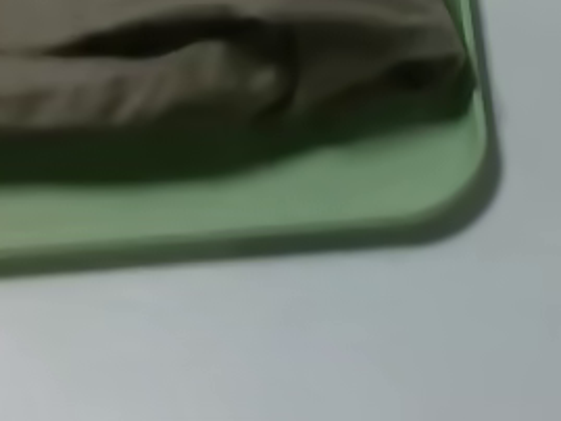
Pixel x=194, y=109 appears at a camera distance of 418 millimetres.
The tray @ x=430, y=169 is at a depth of 424 millimetres.
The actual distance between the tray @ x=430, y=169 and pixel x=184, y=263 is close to 87 millimetres.
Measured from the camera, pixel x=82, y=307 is 418 millimetres away.
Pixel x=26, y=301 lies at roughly 421 millimetres from the camera.
